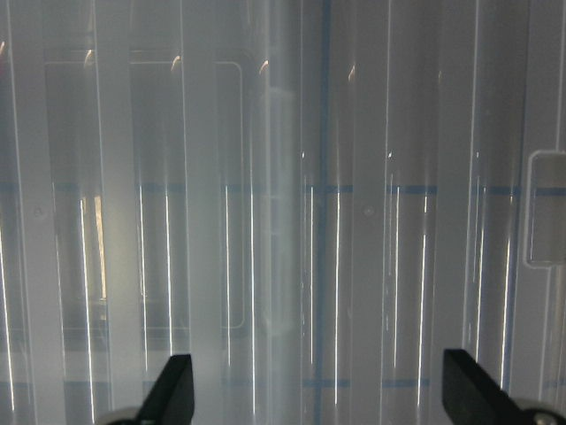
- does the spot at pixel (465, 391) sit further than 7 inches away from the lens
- Nope
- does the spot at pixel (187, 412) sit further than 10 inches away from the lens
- Nope
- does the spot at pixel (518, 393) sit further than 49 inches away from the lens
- Nope
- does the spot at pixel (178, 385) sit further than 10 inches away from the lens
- Nope
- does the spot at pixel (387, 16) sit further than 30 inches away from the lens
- Nope
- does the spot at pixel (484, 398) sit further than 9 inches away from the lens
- Nope
